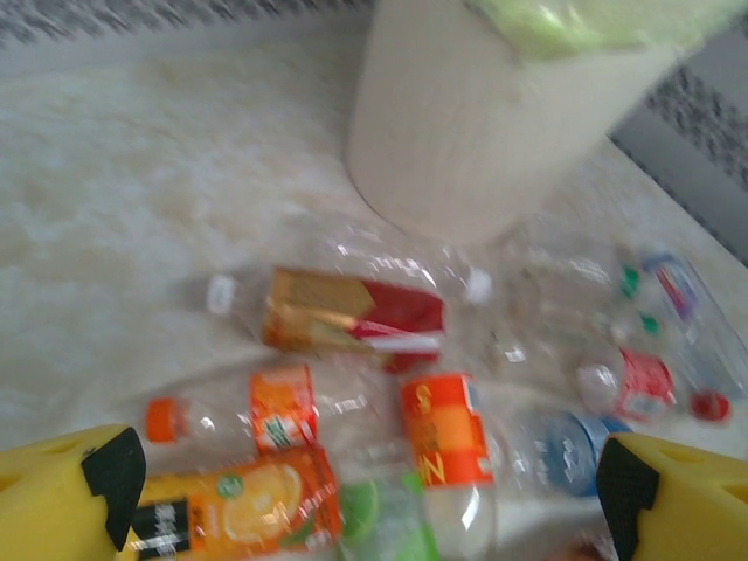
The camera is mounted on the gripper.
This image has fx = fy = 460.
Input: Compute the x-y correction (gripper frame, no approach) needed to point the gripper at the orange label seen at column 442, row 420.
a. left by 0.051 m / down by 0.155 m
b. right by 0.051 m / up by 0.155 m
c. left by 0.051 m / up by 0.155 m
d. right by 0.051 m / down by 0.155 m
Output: d
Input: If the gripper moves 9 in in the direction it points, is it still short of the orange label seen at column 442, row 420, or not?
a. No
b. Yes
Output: a
